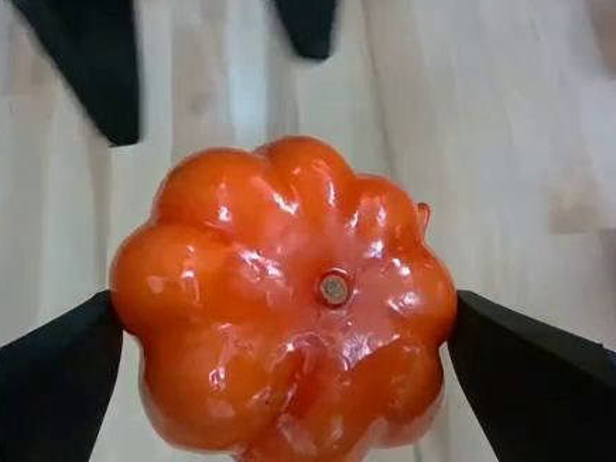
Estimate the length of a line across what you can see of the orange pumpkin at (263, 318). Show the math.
Actual span ≈ 6.5 cm
Endpoints: (144, 354), (443, 265)
Span in the image = √((443 - 144)² + (354 - 265)²) = 312 px
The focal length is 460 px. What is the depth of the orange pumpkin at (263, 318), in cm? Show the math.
Depth = focal length × actual span / span in the image = 460 × 6.5 / 312 = 9.6 cm
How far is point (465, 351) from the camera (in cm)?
9.7
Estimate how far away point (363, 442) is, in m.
0.09
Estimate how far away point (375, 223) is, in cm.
9.8
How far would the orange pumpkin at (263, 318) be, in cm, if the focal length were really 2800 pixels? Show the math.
Depth = focal length × actual span / span in the image = 2800 × 6.5 / 312 = 58.3 cm
